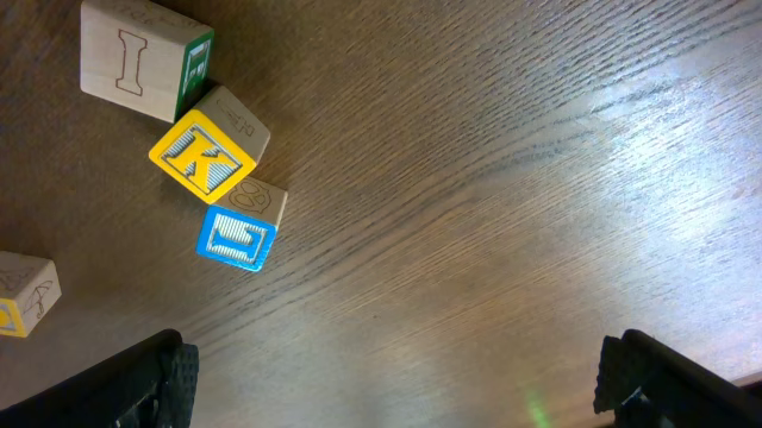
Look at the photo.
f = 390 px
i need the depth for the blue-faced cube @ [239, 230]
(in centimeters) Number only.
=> 16.7
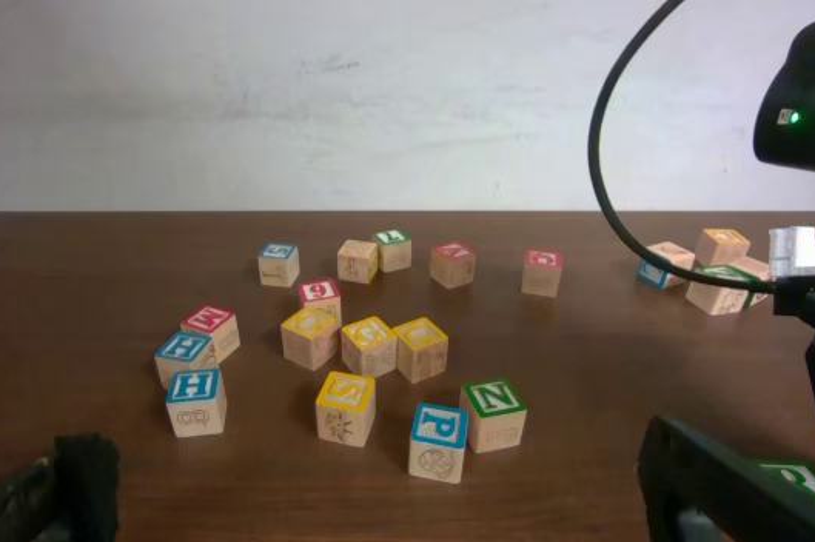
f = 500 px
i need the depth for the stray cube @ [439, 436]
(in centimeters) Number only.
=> 27.7
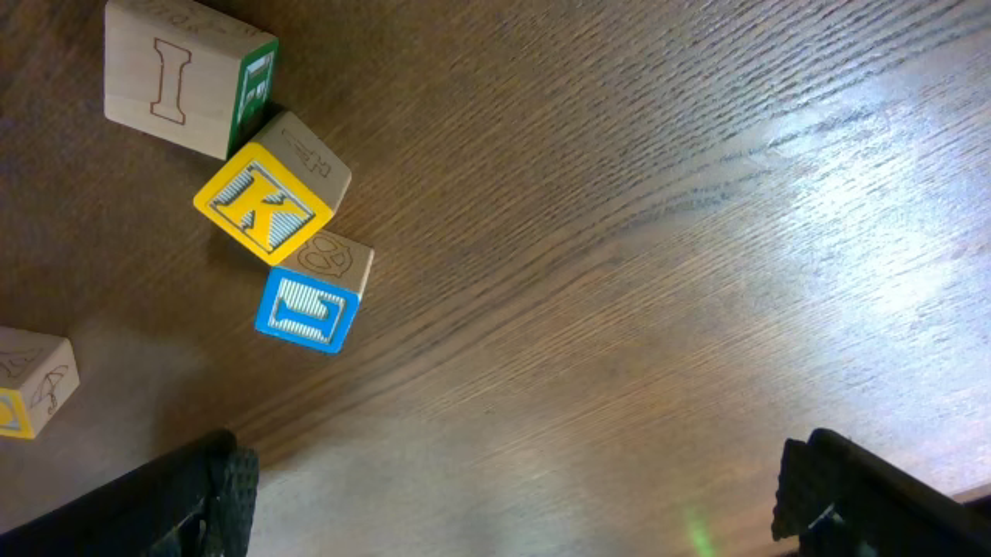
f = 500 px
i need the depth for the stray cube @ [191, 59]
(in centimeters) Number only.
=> 12.2
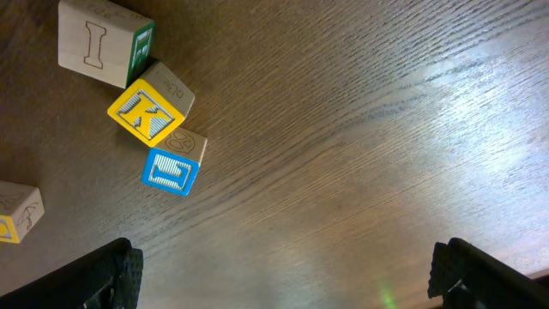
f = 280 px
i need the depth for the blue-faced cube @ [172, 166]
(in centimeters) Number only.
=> 16.8
